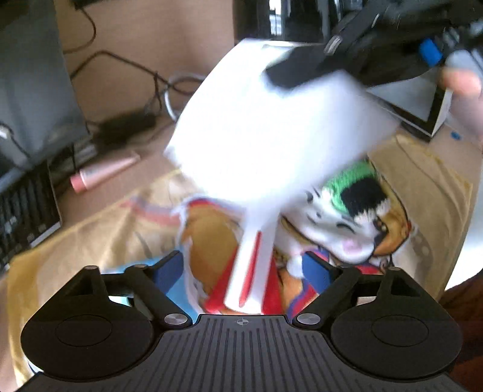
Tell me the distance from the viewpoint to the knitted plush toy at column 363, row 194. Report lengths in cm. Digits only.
20.9
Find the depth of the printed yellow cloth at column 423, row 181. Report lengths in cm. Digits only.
25.7
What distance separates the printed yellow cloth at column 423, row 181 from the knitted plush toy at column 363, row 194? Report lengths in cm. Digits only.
15.6
